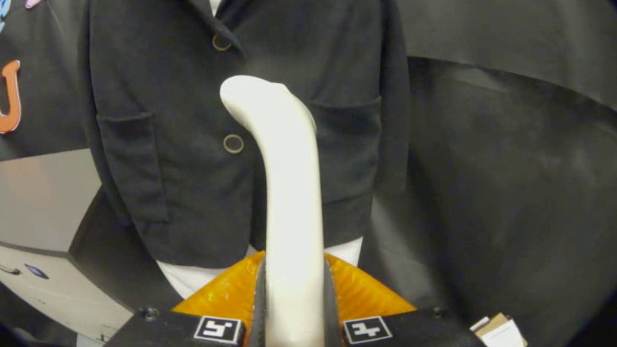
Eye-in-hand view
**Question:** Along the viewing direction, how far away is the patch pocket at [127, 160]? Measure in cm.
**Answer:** 22.7 cm.

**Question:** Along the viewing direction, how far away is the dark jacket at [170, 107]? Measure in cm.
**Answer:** 22.0 cm.

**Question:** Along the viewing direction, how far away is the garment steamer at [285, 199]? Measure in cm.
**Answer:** 12.7 cm.

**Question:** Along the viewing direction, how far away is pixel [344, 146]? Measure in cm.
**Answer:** 29.4 cm.

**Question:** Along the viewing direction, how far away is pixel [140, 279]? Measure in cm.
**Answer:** 32.7 cm.

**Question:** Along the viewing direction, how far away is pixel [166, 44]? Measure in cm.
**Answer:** 18.7 cm.

